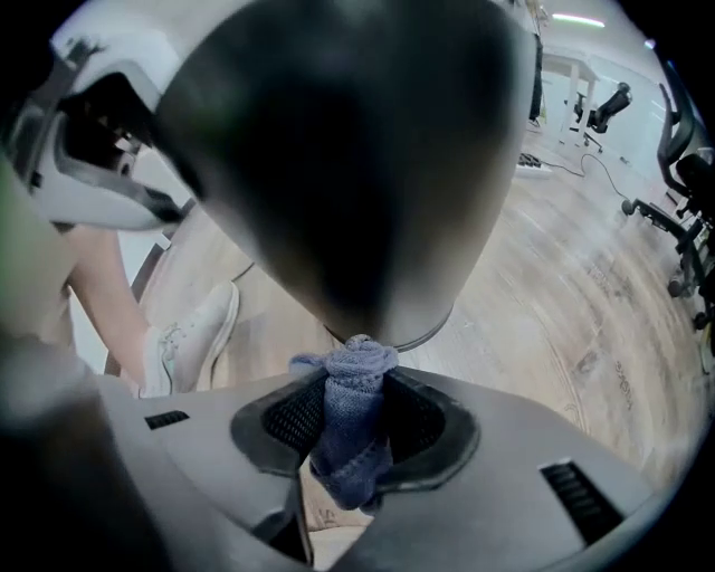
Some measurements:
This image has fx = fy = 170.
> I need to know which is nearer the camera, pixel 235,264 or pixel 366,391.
pixel 366,391
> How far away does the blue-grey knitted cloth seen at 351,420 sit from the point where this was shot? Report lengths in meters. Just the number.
0.077
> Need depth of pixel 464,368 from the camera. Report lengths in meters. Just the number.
0.176
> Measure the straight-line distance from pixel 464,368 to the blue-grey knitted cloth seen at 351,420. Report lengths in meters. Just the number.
0.173
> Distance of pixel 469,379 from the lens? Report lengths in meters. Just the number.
0.167
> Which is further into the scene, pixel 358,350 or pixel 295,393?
pixel 358,350
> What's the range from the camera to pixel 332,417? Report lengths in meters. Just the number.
0.080
